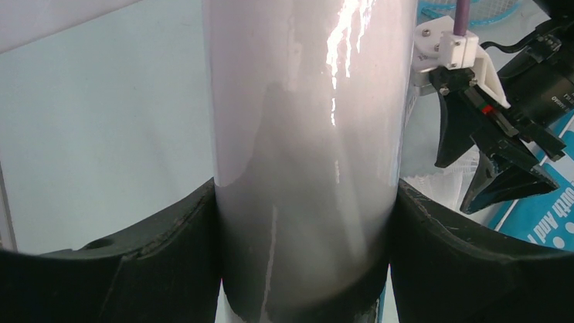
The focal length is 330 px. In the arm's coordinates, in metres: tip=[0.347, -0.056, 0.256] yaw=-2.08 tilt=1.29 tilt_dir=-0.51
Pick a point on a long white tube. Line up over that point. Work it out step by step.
Long white tube: at (310, 11)
Spot straight below the gripper: (307, 178)
Gap right in the picture ≈ 0.003 m
Gap up in the picture ≈ 0.012 m
Picture right, in the arm's axes = (cos(yaw), sin(yaw)) = (cos(-2.08), sin(-2.08)) = (-0.487, -0.873)
Picture up, in the arm's axes = (-sin(yaw), cos(yaw)) = (0.873, -0.487)
Move = gap right × picture right + gap up × picture up = 0.003 × (-0.487, -0.873) + 0.012 × (0.873, -0.487) = (0.009, -0.008) m
Goal = tip + move = (0.347, -0.056) + (0.009, -0.008) = (0.356, -0.064) m
Distance to move = √(0.009² + (-0.008)²) = 0.012 m
Lined up already (within 0.02 m)? 0.012 < 0.02, so yes
